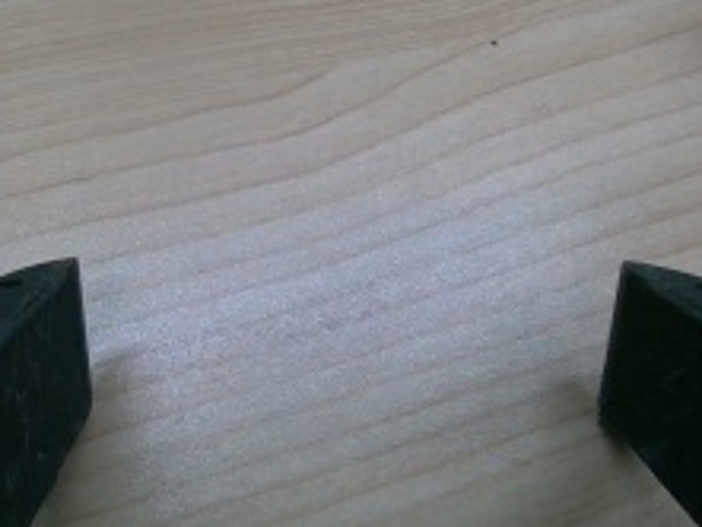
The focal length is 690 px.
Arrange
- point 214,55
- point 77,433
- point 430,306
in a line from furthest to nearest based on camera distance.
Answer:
point 214,55 > point 430,306 > point 77,433

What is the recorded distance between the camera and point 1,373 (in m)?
0.063

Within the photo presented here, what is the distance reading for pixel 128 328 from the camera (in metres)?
0.106

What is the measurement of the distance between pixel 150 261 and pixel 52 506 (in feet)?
0.132

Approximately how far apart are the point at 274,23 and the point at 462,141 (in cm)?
4.6

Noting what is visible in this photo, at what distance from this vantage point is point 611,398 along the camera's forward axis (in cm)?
10.3

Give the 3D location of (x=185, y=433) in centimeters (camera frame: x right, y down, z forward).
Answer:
(-2.4, 2.5, 9.9)

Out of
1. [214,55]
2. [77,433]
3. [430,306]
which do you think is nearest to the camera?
[77,433]

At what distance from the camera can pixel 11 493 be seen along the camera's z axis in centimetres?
6.5

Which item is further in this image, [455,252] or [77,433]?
[455,252]

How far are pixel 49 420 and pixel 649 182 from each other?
10.8 centimetres

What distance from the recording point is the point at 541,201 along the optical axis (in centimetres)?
12.5

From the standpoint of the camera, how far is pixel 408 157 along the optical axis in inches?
4.99

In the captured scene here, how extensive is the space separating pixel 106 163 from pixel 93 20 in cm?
3.7

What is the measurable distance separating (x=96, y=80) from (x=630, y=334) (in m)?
0.103

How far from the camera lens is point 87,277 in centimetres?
10.9

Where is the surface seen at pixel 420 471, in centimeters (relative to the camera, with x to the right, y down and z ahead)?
(1.0, 3.0, 10.0)

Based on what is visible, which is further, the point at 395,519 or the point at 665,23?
the point at 665,23

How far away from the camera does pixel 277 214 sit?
0.388ft

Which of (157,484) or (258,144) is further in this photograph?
(258,144)

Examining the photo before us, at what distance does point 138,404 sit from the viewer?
10.0cm

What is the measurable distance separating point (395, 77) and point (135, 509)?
9.1cm

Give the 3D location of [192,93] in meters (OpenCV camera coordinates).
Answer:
(-0.031, -0.032, 0.129)
